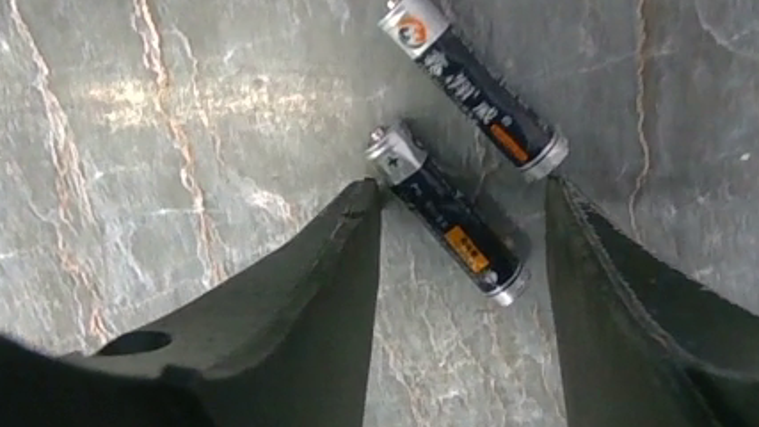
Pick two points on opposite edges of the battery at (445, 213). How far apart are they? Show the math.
Real size ~ 4.3 cm
Edges: (373, 130), (516, 294)
Apparent size = sqrt((516 - 373)**2 + (294 - 130)**2) = 218 px
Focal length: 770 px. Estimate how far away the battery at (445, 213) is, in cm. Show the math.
Depth = focal length * real size / apparent size = 770 * 4.3 / 218 = 15.2 cm
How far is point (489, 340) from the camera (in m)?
0.164
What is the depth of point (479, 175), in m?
0.153
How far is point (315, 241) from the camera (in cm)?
10.7
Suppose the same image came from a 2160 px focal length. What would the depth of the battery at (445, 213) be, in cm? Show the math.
Depth = focal length * real size / apparent size = 2160 * 4.3 / 218 = 42.6 cm
